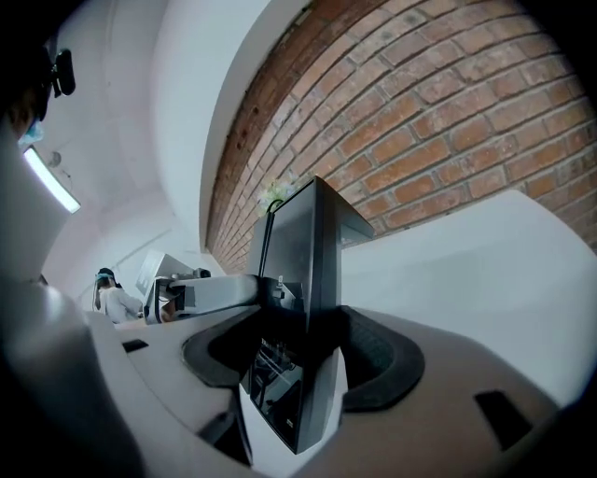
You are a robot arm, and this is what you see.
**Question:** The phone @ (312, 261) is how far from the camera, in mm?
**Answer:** approx. 100 millimetres

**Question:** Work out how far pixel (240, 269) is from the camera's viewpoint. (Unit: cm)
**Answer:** approx. 158.8 centimetres

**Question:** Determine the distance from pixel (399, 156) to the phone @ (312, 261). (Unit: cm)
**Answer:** approx. 36.2 centimetres

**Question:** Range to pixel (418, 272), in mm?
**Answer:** approx. 214 millimetres

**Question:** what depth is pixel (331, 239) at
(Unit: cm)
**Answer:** approx. 11.0 centimetres

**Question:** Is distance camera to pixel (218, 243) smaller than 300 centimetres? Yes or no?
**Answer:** yes

